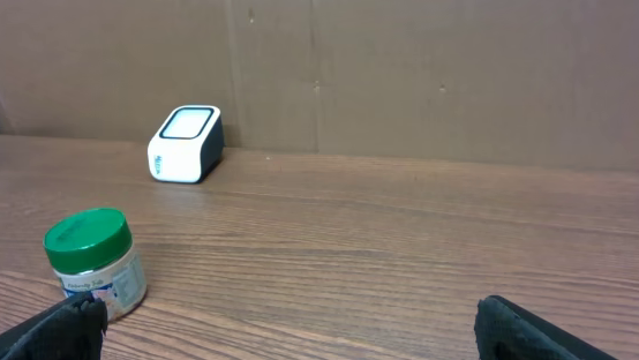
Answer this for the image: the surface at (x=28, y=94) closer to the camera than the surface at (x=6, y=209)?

No

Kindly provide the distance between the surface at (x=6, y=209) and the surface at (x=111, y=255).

About 347 millimetres

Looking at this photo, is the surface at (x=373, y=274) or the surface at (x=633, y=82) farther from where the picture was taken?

The surface at (x=633, y=82)

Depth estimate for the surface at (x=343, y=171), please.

About 584 millimetres

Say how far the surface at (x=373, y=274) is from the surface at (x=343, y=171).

About 235 millimetres

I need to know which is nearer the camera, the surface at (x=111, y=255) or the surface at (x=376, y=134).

The surface at (x=111, y=255)

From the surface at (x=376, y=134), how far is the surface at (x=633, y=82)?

About 337 millimetres

